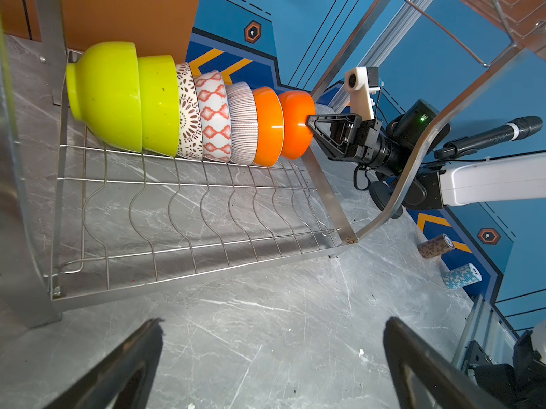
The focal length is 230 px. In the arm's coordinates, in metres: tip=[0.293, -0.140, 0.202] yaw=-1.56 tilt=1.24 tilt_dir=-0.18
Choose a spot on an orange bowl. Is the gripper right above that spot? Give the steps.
Orange bowl: at (267, 101)
Going straight down, the gripper lands at: (175, 378)
Error right in the image ≈ 0.015 m
Error up in the image ≈ 0.282 m
Image right, in the arm's axes = (cos(yaw), sin(yaw)) = (cos(-1.56), sin(-1.56)) = (0.011, -1.000)
Image up, in the arm's axes = (-sin(yaw), cos(yaw)) = (1.000, 0.011)
Move = error right × image right + error up × image up = 0.015 × (0.011, -1.000) + 0.282 × (1.000, 0.011) = (0.282, -0.012) m
New position = tip + move = (0.293, -0.140) + (0.282, -0.012) = (0.575, -0.152) m
Distance to move = √(0.282² + (-0.012)²) = 0.282 m
Lined up (within 0.02 m)? 0.282 ≥ 0.02, so no
